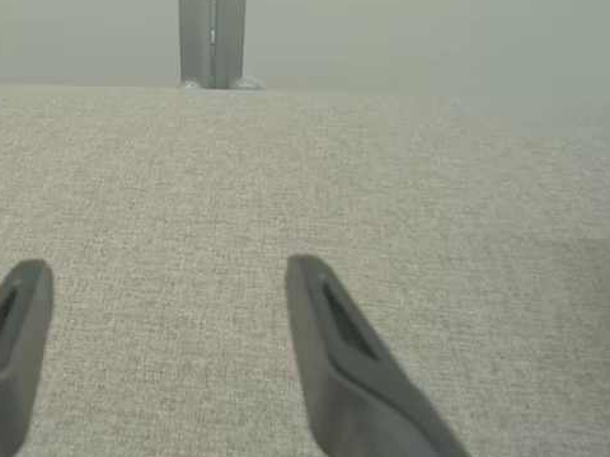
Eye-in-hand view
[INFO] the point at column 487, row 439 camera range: 215 mm
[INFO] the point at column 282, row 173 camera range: 329 mm
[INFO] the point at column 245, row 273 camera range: 260 mm
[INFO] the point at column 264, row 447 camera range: 199 mm
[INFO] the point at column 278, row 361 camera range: 226 mm
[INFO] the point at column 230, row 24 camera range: 713 mm
